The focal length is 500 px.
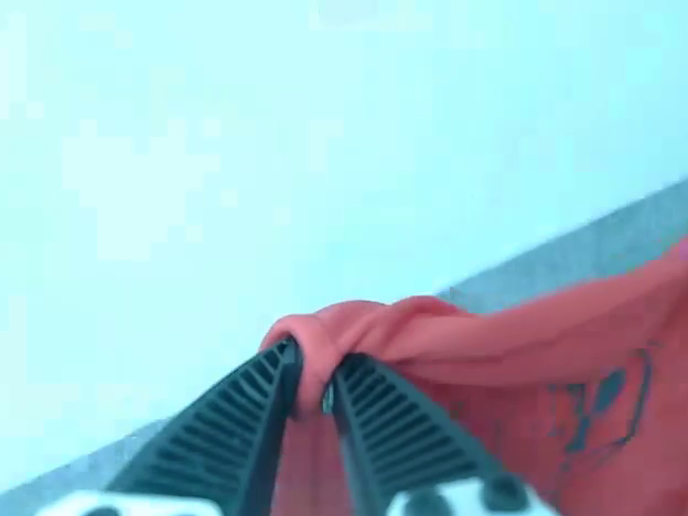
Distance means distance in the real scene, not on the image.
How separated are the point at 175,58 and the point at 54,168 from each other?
13.8 centimetres

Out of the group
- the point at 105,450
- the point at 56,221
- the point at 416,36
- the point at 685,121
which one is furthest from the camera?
the point at 685,121

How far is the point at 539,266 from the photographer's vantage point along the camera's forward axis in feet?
2.022

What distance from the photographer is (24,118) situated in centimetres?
40.3

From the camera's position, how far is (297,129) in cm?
47.9

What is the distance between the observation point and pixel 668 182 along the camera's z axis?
0.655 meters

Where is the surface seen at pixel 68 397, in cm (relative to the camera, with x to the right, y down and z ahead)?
(-28.3, 14.4, 51.2)

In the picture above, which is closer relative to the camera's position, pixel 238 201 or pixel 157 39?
pixel 157 39

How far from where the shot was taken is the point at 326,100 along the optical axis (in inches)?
18.80

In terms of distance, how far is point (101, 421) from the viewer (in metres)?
0.536

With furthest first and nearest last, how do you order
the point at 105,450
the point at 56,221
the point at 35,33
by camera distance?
the point at 105,450
the point at 56,221
the point at 35,33

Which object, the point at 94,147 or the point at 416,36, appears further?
the point at 416,36

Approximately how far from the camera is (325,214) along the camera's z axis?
1.726ft

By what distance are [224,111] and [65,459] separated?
0.412 m

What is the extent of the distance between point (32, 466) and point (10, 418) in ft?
0.233

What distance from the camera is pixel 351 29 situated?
1.521 feet

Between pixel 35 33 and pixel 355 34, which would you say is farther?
pixel 355 34

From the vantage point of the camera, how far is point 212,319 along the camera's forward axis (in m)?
0.532

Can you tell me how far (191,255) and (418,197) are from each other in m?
0.254

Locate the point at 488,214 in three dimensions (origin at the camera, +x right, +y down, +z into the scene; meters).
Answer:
(0.171, -0.051, 0.589)

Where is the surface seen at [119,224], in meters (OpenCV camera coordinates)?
(-0.207, -0.031, 0.460)

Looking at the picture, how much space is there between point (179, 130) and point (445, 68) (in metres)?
0.271

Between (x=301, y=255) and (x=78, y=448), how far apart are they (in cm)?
32.1
